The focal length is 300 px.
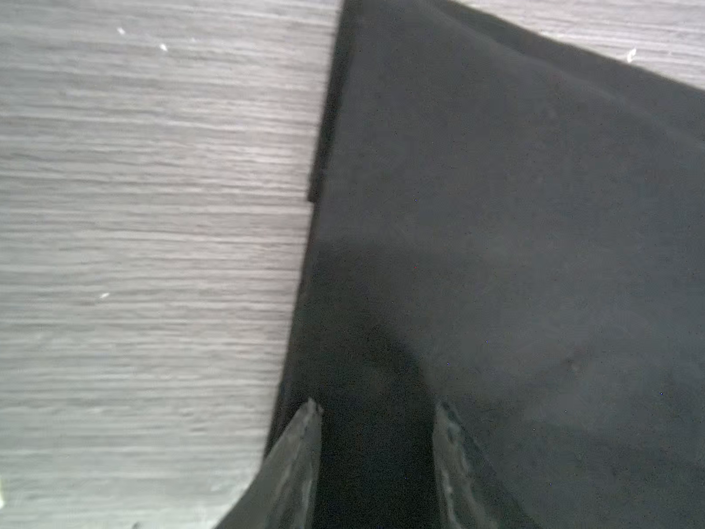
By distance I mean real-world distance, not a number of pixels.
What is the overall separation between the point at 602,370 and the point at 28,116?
8.20 inches

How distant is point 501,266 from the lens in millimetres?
96

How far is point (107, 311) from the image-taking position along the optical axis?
0.343 ft

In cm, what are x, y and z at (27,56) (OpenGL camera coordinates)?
(-11.1, 6.6, -10.7)

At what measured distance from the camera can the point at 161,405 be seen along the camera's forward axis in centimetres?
10.4

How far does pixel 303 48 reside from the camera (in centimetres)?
10.9

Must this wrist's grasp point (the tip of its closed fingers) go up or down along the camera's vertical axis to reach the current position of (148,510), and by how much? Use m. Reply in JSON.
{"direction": "down", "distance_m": 0.026}

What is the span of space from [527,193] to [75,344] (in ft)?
0.514

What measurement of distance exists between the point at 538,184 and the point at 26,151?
0.567 ft

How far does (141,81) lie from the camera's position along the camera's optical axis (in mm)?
108

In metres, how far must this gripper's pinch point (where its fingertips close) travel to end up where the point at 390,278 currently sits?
0.044

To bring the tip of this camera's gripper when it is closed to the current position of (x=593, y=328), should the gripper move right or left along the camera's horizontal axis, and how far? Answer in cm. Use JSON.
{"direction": "right", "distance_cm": 7.4}

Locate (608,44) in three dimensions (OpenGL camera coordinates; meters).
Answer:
(0.106, 0.085, -0.111)

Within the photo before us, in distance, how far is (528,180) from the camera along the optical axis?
0.315ft

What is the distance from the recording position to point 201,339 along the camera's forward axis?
0.105 m

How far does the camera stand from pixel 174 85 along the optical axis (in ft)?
0.354

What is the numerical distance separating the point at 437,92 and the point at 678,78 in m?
0.110

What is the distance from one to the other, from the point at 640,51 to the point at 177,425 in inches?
8.74

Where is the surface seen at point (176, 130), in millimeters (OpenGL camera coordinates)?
(-61, 44, -107)

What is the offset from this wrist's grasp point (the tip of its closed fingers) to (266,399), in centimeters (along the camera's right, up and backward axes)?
(-3.5, 0.5, -0.9)

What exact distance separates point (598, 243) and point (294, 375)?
0.112 meters

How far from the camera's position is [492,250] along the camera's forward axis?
9.6 cm
